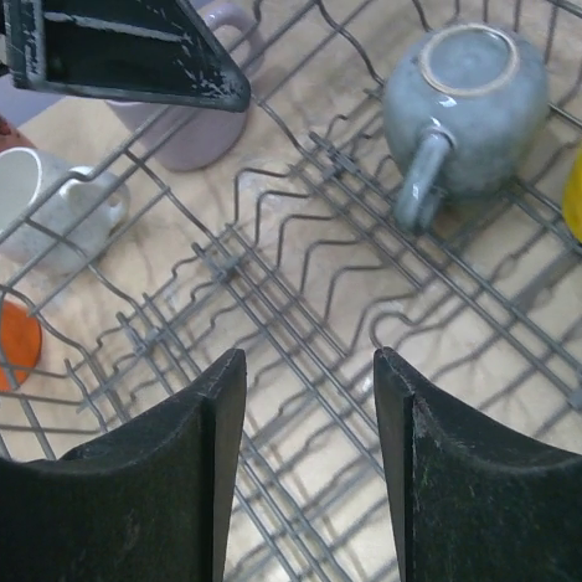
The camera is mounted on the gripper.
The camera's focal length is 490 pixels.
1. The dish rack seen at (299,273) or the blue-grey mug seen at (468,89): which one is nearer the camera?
blue-grey mug
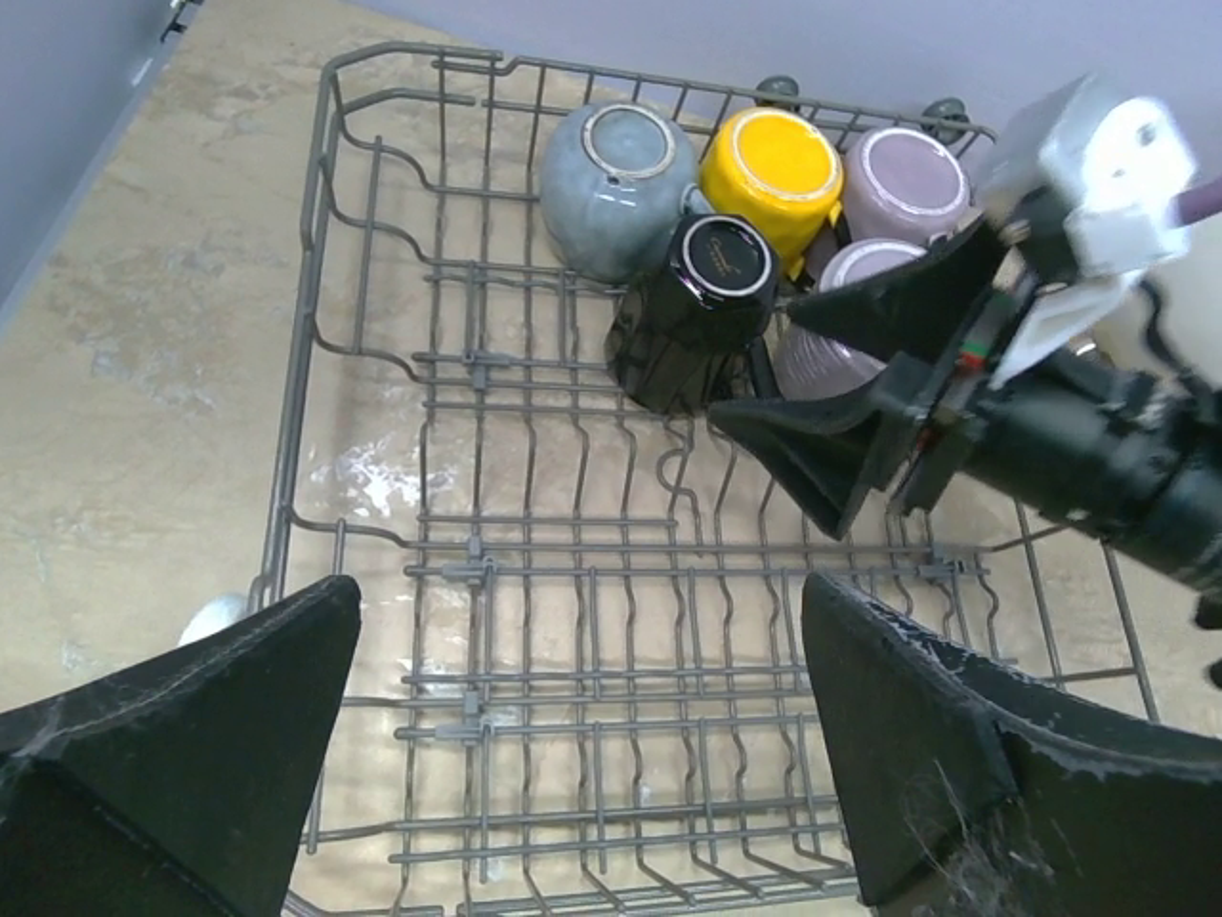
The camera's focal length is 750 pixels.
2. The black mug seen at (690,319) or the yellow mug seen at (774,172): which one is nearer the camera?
black mug
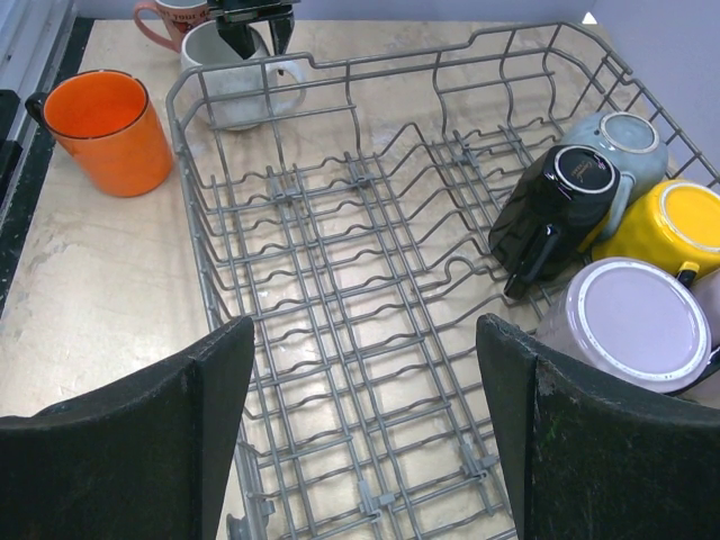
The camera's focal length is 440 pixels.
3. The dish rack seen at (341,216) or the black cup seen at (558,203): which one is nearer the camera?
black cup
